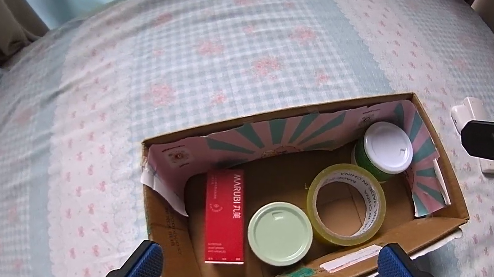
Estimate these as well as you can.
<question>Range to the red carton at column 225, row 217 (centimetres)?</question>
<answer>27.0 cm</answer>
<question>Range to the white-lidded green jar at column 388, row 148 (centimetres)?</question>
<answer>29.3 cm</answer>
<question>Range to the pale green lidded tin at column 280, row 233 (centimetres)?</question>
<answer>26.9 cm</answer>
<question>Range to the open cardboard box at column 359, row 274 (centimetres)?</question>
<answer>20.3 cm</answer>
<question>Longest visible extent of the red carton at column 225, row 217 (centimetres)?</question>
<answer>10.5 cm</answer>
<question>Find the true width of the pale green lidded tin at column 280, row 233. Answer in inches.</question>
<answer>2.8 in</answer>
